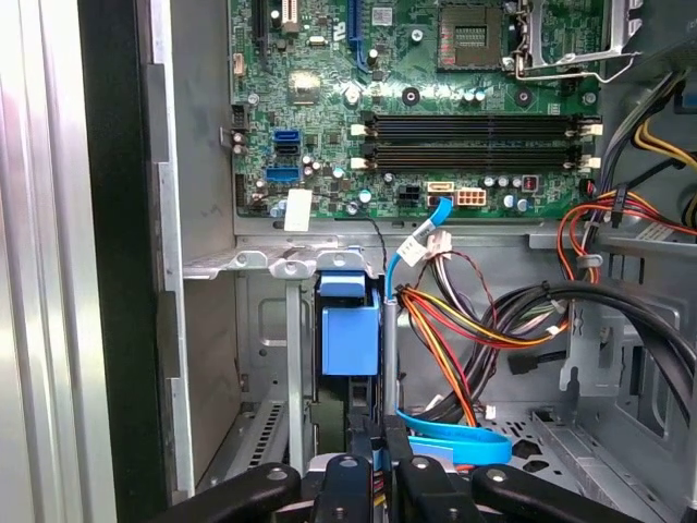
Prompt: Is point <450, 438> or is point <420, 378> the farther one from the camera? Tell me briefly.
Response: Probably point <420, 378>.

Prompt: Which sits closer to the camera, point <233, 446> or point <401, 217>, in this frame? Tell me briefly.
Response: Point <233, 446>.

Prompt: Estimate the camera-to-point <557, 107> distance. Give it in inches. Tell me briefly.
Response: 11.3 inches from the camera.

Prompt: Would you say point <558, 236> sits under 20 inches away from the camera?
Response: Yep

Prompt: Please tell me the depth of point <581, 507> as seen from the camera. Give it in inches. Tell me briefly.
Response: 3.7 inches.

